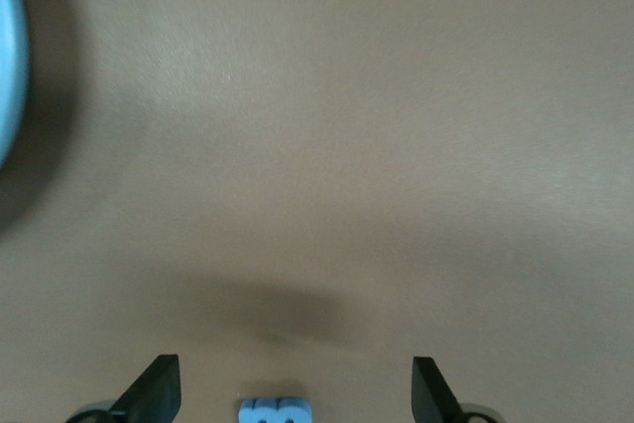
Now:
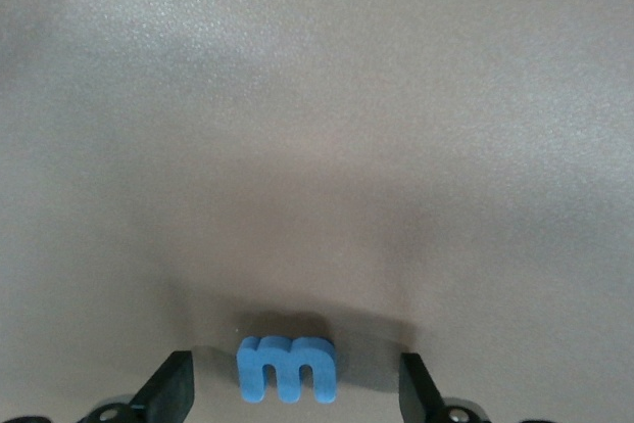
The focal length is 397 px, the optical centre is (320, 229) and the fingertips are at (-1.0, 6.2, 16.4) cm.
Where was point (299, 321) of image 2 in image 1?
[285, 386]
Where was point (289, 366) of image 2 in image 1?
[277, 421]
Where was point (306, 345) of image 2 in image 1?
[289, 404]
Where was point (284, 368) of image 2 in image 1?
[273, 422]
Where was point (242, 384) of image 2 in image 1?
out of view
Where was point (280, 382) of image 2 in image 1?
out of view
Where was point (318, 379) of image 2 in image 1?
out of view
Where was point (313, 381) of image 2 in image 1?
out of view
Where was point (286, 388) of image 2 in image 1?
out of view
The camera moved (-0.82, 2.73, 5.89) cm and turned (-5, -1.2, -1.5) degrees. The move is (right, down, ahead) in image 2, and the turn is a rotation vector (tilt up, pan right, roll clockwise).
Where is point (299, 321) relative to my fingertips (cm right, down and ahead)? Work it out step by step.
In image 1: (285, 386)
Lens distortion: small
Without the rotation = (285, 386) rotated by (5, 1.2, 1.5) degrees = (291, 346)
Parallax in y = 346 - 321 = 25 px
Pixels from centre = 346 - 229 = 117 px
Depth = (focal length * move down - pixels from centre * move ahead) / parallax = (397 * 2.73 - 117 * 5.89) / 25 = (1083.81 - 689.13) / 25 = 394.68 / 25 = 15.8 cm
Right of the camera = (x - centre x) * depth / focal length = (299 - 320) * 15.8 / 397 = -0.8 cm
Down from the camera = (y - centre y) * depth / focal length = (321 - 229) * 15.8 / 397 = 3.7 cm
From the fingertips = (right, down, depth) - fingertips = (-0.8, 3.7, 15.8) - (-1.0, 6.2, 16.4) = (0.2, -2.5, -0.6) cm
Would the fingertips close on that exact spot? no
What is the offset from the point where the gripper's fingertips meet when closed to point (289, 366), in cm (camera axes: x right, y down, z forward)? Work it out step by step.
In image 1: (277, 421)
Lens distortion: small
Without the rotation = (277, 421) rotated by (5, 1.2, 1.5) degrees = (282, 379)
Parallax in y = 379 - 366 = 13 px
Pixels from centre = 379 - 229 = 150 px
Depth = (focal length * move down - pixels from centre * move ahead) / parallax = (397 * 2.73 - 150 * 5.89) / 13 = (1083.81 - 883.5) / 13 = 200.31 / 13 = 15.4 cm
Right of the camera = (x - centre x) * depth / focal length = (289 - 320) * 15.4 / 397 = -1.2 cm
Down from the camera = (y - centre y) * depth / focal length = (366 - 229) * 15.4 / 397 = 5.3 cm
From the fingertips = (right, down, depth) - fingertips = (-1.2, 5.3, 15.4) - (-1.0, 6.2, 16.4) = (-0.2, -0.9, -1.0) cm
Would the fingertips close on that exact spot? maybe
